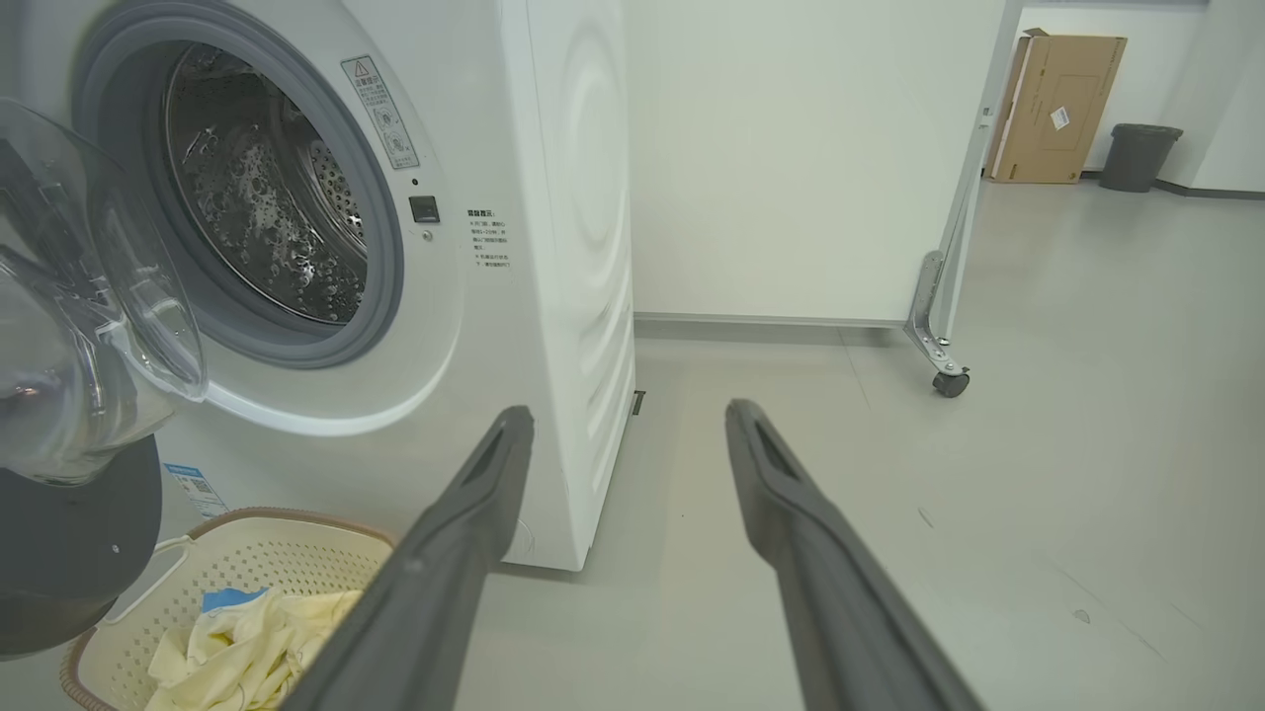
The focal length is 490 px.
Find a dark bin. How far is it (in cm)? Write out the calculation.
Location: (1143, 141)
Edges: (1110, 150), (1162, 163)
Apparent size = sqrt((1162 - 1110)**2 + (163 - 150)**2) = 54 px
Physical size ~ 23.8 cm
Depth = focal length * physical size / apparent size = 490 * 23.8 / 54 = 216.0 cm
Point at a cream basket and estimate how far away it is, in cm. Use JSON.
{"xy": [296, 551], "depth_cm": 57.9}
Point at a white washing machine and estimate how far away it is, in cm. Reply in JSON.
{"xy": [367, 146], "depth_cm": 38.7}
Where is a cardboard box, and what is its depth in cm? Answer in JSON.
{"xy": [1064, 65], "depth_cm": 217.7}
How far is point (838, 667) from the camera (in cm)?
6.2
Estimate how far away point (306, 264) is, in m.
0.59
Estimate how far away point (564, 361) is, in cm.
48.9
